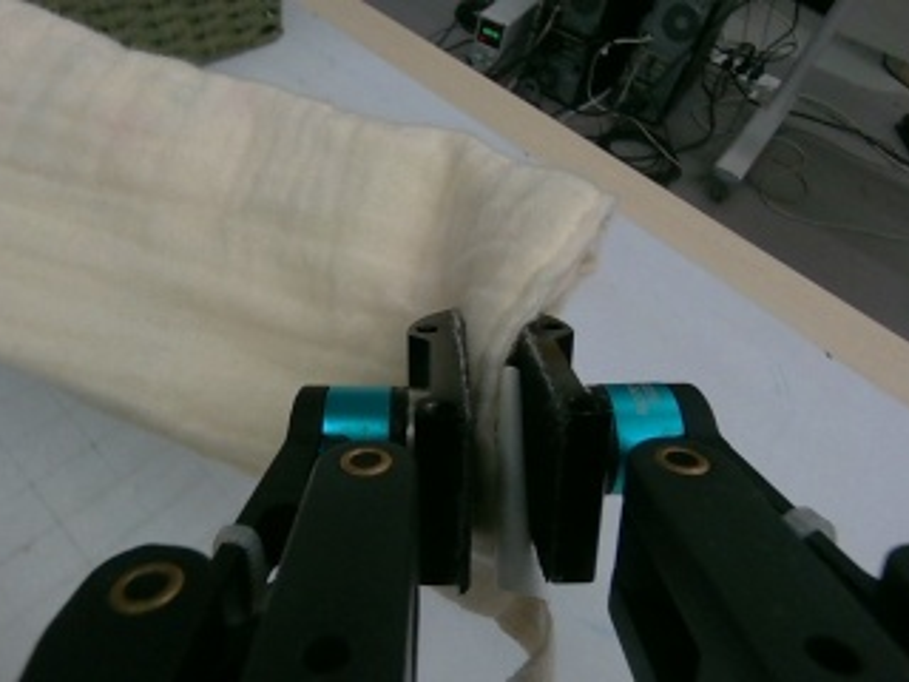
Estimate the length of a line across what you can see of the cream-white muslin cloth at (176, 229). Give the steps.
Physical size ≈ 8.8 cm
Opposite edges: (122, 409), (222, 77)
Apparent size = √((222 − 122)² + (409 − 77)²) = 347 px
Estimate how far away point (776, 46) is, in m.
1.961
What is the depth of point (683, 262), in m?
0.342
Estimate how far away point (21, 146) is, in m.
0.154
